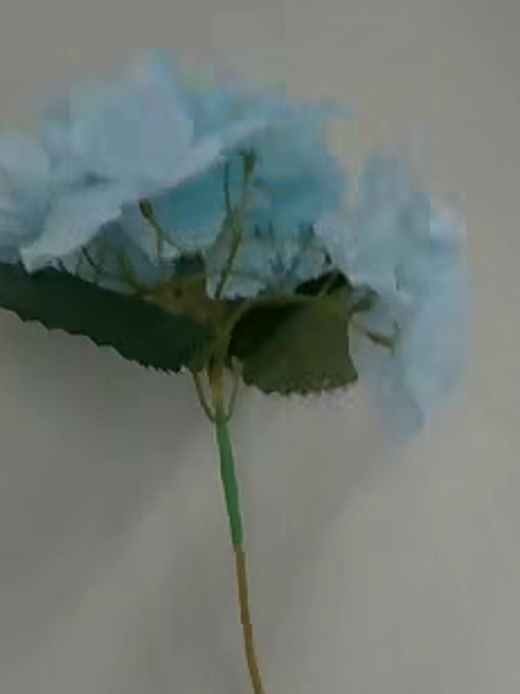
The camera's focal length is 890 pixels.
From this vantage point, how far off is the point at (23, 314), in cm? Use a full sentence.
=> The point at (23, 314) has a depth from the camera of 22.5 centimeters.
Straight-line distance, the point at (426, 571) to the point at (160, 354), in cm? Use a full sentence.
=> In the real scene, the point at (426, 571) and the point at (160, 354) are separated by 18.0 centimeters, point to point.
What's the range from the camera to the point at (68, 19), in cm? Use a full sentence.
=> The point at (68, 19) sits 33.2 centimeters from the camera.
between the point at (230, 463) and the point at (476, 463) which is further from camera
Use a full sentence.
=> Of the point at (230, 463) and the point at (476, 463), the one sitting further away is the point at (476, 463).
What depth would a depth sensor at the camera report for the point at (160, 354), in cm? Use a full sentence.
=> The distance between the lens and the point at (160, 354) is 24.6 centimeters.
